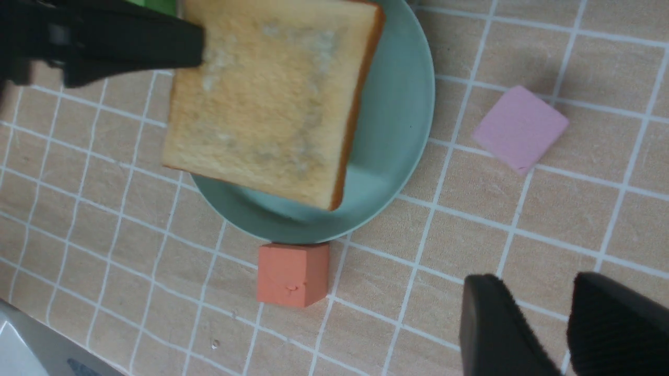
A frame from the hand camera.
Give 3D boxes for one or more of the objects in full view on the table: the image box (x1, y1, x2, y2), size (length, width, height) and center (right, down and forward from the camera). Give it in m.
- orange block: [257, 243, 329, 308]; [0.038, 0.037, 0.035]; [-0.025, 0.055, 0.310] m

